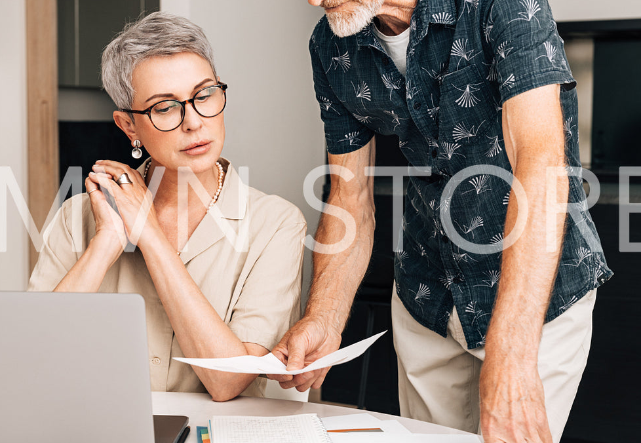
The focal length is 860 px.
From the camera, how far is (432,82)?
150 cm

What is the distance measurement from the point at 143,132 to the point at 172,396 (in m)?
0.51

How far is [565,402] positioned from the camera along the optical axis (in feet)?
5.10

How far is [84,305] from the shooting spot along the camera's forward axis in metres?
0.97

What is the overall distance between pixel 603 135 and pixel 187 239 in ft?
9.48

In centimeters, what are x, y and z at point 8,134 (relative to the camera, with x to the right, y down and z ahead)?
(-158, -44, 430)

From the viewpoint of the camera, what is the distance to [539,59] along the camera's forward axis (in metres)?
1.26

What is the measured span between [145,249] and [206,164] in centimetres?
23

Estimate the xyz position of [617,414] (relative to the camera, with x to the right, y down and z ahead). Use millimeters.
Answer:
(1003, 653, 2926)

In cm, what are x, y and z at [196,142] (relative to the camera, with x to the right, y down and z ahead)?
(-23, -15, 160)

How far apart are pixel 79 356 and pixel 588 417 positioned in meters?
2.38

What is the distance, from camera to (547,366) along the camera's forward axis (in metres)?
1.49

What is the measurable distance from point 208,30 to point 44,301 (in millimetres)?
2978

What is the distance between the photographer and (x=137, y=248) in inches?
63.3

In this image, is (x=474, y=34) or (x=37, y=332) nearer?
(x=37, y=332)

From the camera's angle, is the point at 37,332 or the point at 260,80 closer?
the point at 37,332

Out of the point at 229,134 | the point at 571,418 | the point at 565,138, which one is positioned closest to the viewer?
the point at 565,138

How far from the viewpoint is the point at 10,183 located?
4.36 meters

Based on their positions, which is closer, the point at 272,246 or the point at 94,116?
the point at 272,246

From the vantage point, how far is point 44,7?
421cm

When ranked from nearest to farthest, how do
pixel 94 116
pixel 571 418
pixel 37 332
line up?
pixel 37 332, pixel 571 418, pixel 94 116

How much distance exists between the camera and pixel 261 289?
156cm

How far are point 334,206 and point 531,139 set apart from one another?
522 millimetres
